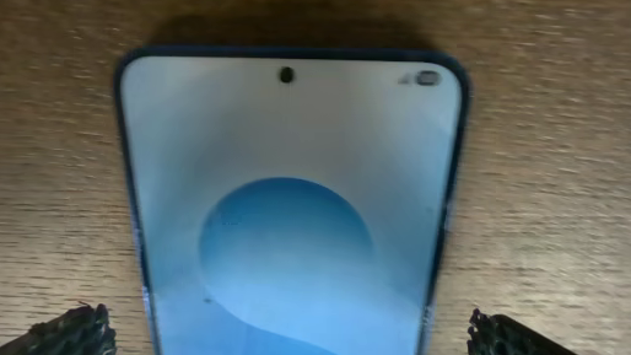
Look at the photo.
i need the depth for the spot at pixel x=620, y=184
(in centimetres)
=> Looks like 10.2 centimeters.
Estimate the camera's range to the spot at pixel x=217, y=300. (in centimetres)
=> 10.4 centimeters.
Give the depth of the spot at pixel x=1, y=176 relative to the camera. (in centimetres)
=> Estimated at 10.3 centimeters.
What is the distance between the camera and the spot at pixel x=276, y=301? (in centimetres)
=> I'd say 10.3 centimeters.
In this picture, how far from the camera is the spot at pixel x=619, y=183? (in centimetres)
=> The camera is 10.1 centimeters from the spot at pixel x=619, y=183.
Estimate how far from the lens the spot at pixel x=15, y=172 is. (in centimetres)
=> I'd say 10.2 centimeters.
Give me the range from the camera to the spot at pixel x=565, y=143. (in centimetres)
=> Approximately 9.8 centimeters.
